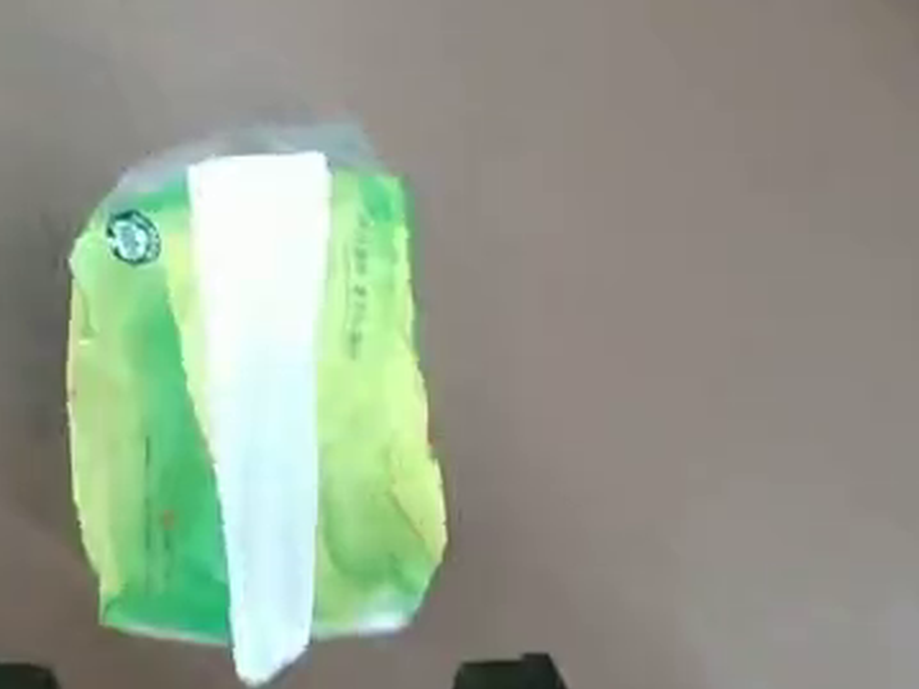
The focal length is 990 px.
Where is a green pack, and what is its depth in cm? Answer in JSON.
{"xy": [257, 482], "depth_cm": 25.8}
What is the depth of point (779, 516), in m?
0.347
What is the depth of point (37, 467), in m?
0.319
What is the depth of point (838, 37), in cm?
32.0
